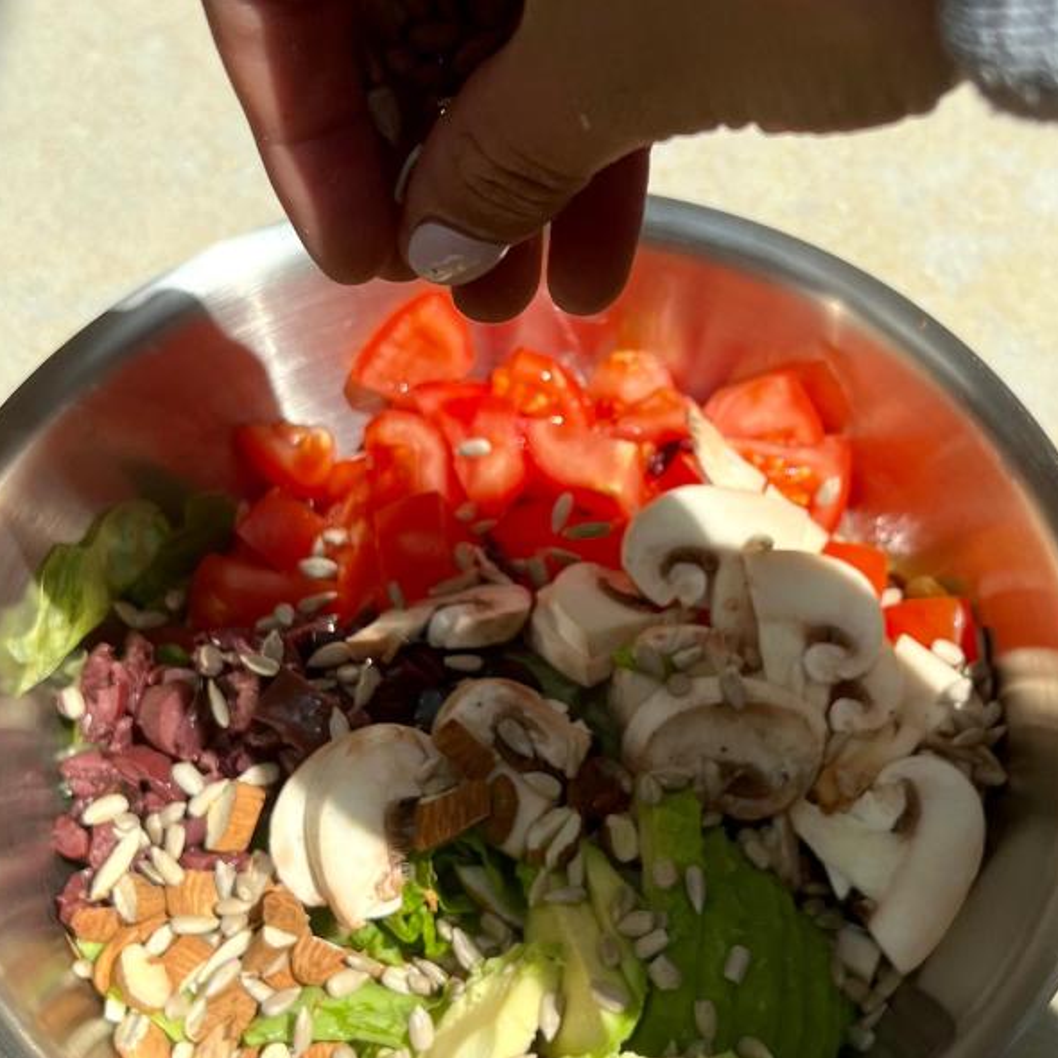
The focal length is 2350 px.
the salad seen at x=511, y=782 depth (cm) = 46.7
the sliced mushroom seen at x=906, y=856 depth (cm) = 45.7
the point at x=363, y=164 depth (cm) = 42.0
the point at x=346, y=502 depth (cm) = 51.5
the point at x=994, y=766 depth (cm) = 47.3
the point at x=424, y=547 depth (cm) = 49.9
